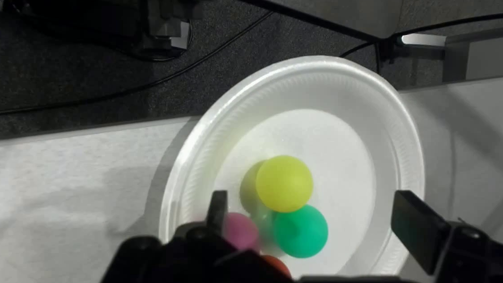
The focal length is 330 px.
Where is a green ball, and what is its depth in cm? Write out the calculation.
Location: (299, 226)
Edges: (275, 240), (326, 225)
Span in the image = √((326 − 275)² + (240 − 225)²) = 53 px
Real span ≈ 3.8 cm
Distance from the camera = focal length × real span ÷ span in the image = 330 × 3.8 ÷ 53 = 23.7 cm
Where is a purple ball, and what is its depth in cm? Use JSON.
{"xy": [239, 227], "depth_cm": 21.7}
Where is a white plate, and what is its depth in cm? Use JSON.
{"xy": [313, 109], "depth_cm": 24.7}
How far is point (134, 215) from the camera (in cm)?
21.5
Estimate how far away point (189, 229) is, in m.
0.117
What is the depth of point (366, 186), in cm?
28.4
